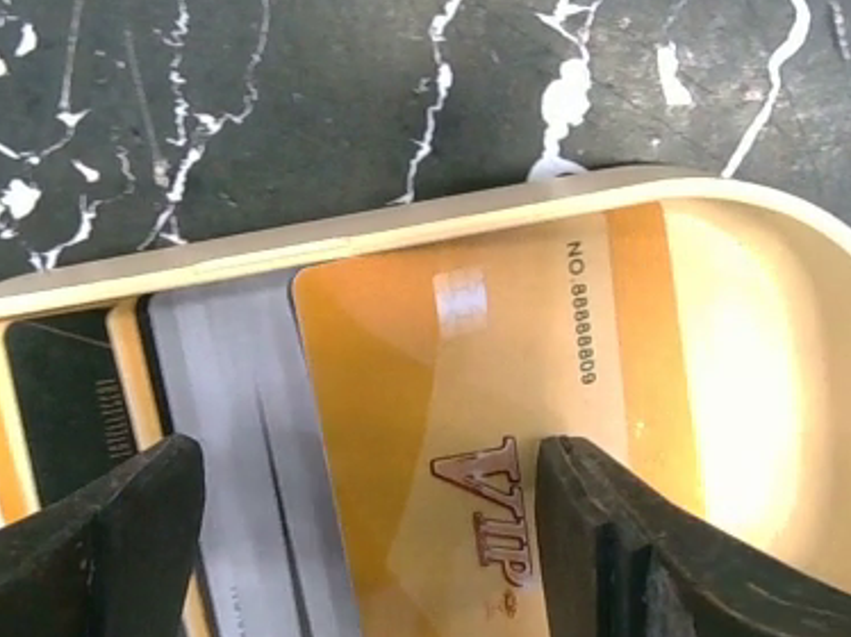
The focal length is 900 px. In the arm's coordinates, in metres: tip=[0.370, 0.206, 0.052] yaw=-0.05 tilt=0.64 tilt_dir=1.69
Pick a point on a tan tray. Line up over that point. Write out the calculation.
Tan tray: pixel (811, 385)
Where the gripper would land: (367, 450)
Gap right in the picture ≈ 0.081 m
Gap up in the picture ≈ 0.005 m
Picture right, in the arm's axes = (cos(yaw), sin(yaw)) = (cos(-0.05), sin(-0.05)) = (0.999, -0.050)
Picture up, in the arm's axes = (-sin(yaw), cos(yaw)) = (0.050, 0.999)
Move = gap right × picture right + gap up × picture up = 0.081 × (0.999, -0.050) + 0.005 × (0.050, 0.999) = (0.081, 0.001) m
Goal = tip + move = (0.370, 0.206) + (0.081, 0.001) = (0.451, 0.207) m
Length of the move = √(0.081² + 0.001²) = 0.081 m
Lined up already (within 0.02 m)? 0.081 ≥ 0.02, so no
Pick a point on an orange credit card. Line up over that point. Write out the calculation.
Orange credit card: pixel (463, 351)
Where the gripper would land: (367, 450)
Gap right in the picture ≈ 0.015 m
Gap up in the picture ≈ 0.019 m
Picture right, in the arm's axes = (cos(yaw), sin(yaw)) = (cos(-0.05), sin(-0.05)) = (0.999, -0.050)
Picture up, in the arm's axes = (-sin(yaw), cos(yaw)) = (0.050, 0.999)
Move = gap right × picture right + gap up × picture up = 0.015 × (0.999, -0.050) + 0.019 × (0.050, 0.999) = (0.016, 0.018) m
Goal = tip + move = (0.370, 0.206) + (0.016, 0.018) = (0.386, 0.224) m
Length of the move = √(0.016² + 0.018²) = 0.024 m
Lined up already (within 0.02 m)? 0.024 ≥ 0.02, so no
